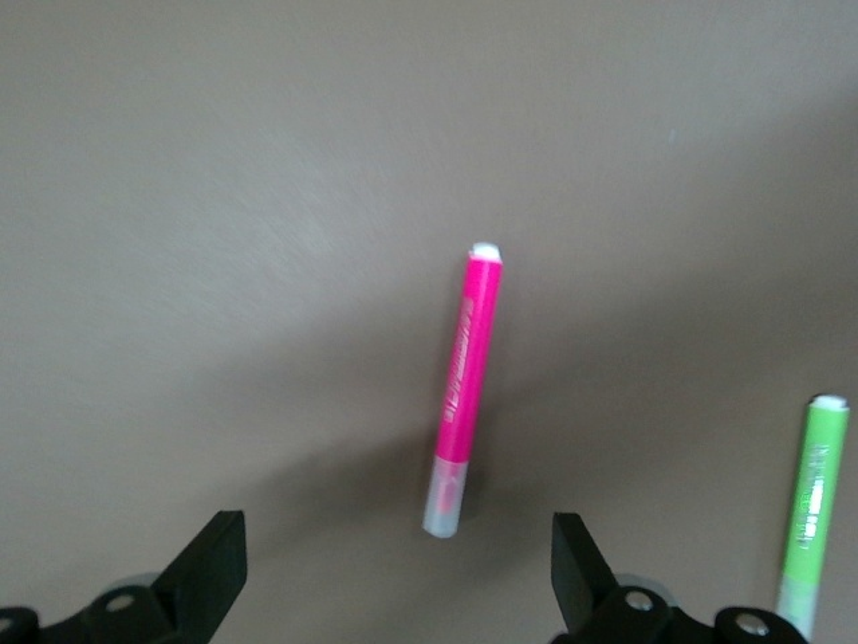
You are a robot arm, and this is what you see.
1. What gripper opening do I need for the pink marker?
I'd estimate 0.015 metres.
2. So how long's the pink marker?
0.138 metres end to end.
3. depth of the pink marker
I'd estimate 0.223 metres.
